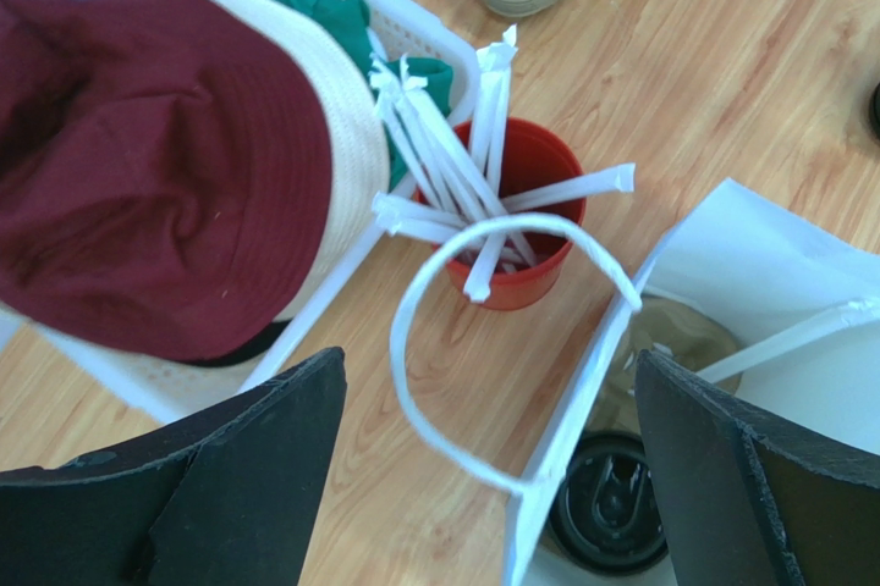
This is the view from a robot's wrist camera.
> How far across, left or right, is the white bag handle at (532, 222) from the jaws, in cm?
right: 2.5cm
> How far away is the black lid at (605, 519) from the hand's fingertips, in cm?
around 21.8cm
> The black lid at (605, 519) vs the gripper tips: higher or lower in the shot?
lower
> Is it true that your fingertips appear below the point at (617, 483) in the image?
no
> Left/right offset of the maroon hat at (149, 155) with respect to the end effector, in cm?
left: 16.9cm
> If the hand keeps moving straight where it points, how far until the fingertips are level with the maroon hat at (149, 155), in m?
around 0.136m
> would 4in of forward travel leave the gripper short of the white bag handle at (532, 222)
yes
